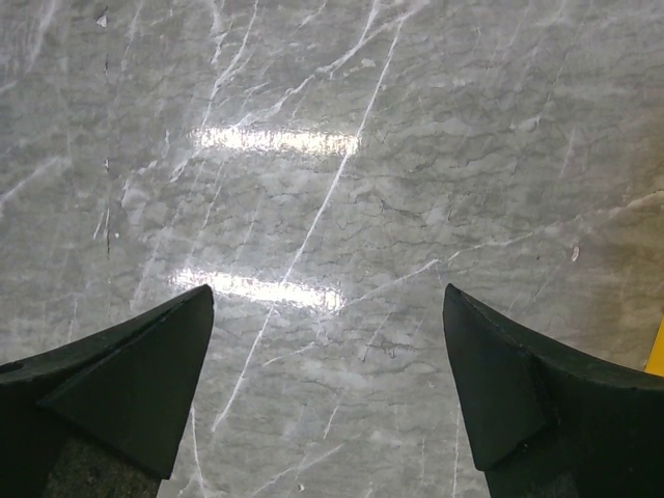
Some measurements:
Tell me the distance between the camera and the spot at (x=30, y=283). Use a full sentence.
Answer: The image puts the spot at (x=30, y=283) at a depth of 34.8 centimetres.
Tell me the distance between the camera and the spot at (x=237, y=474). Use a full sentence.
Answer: The image puts the spot at (x=237, y=474) at a depth of 32.8 centimetres.
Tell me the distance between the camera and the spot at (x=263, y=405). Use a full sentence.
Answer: The image puts the spot at (x=263, y=405) at a depth of 31.3 centimetres.
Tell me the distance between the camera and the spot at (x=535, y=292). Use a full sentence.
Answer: The image puts the spot at (x=535, y=292) at a depth of 25.6 centimetres.
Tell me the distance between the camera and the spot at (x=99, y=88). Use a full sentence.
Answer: The image puts the spot at (x=99, y=88) at a depth of 30.6 centimetres.
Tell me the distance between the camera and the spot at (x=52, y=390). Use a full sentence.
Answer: The image puts the spot at (x=52, y=390) at a depth of 6.8 centimetres.
